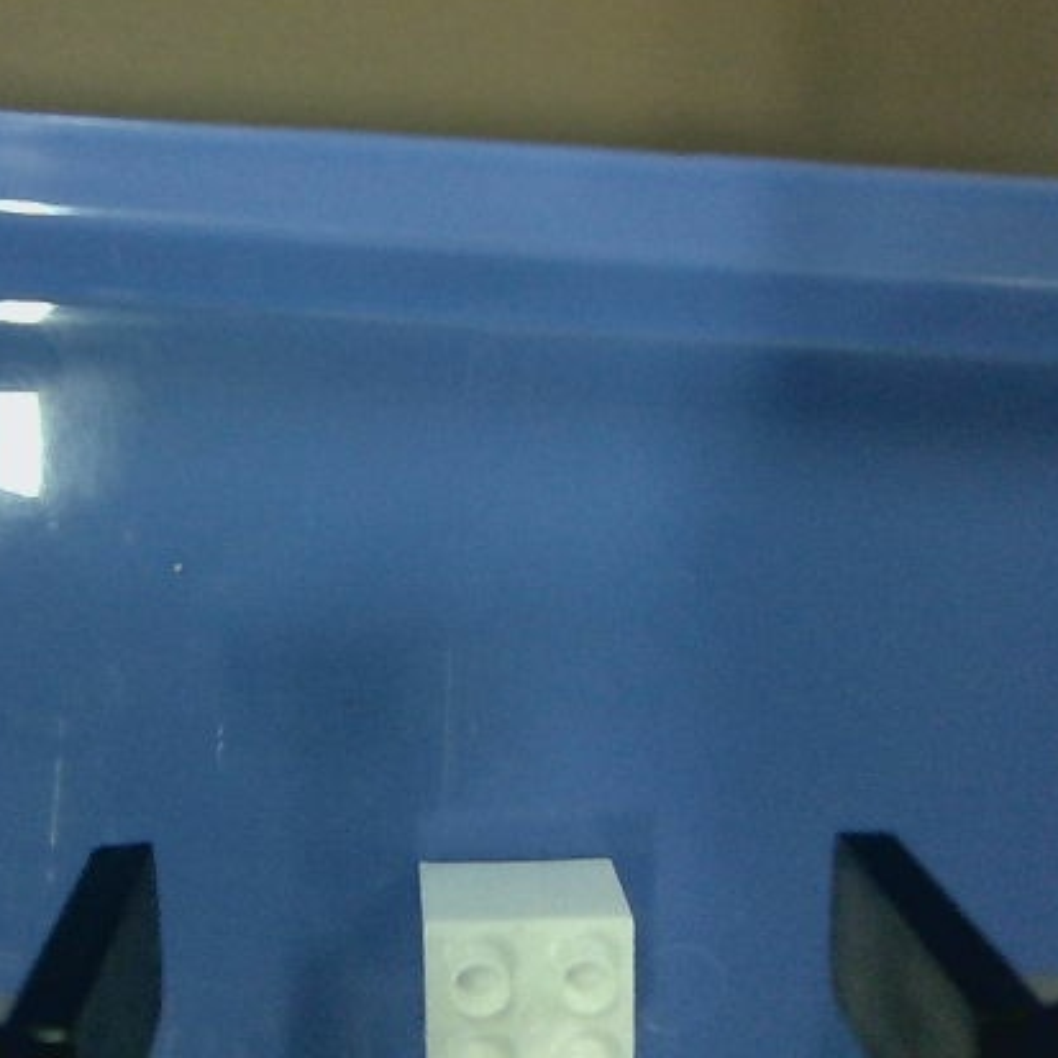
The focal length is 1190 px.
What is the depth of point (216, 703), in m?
0.193
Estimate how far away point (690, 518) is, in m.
0.189
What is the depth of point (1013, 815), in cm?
19.6
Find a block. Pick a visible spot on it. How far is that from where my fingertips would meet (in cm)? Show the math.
Where the fingertips would meet: at (485, 874), depth ≈ 16.0 cm
Block: at (526, 941), depth ≈ 17.5 cm
Forward = object depth - fingertip depth = 17.5 - 16.0 = 1.5 cm
Right of the fingertips ≈ 0.7 cm
Down from the fingertips ≈ 1.5 cm
Distance = √(forward² + right² + down²) = √(1.5² + 0.7² + 1.5²) = 2.2 cm
